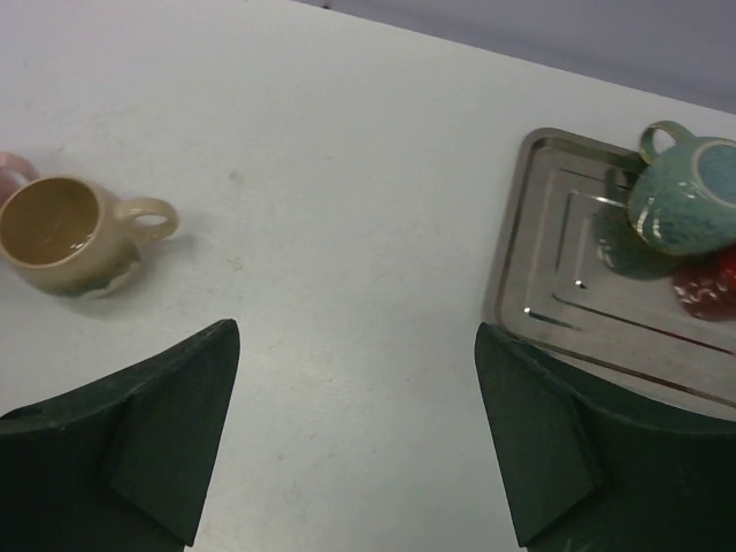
Seen from the wrist camera, is moving the tan mug at [73, 238] toward the metal tray at [622, 328] a move to the right or to the left?
=> Right.
in the photo, does the teal mug at [681, 206] have to go down or up to get to the metal tray at [622, 328]?
=> Down.
Left or right: which way does the tan mug at [73, 238] travel to reach the teal mug at [681, 206] in this shot?
=> Right.
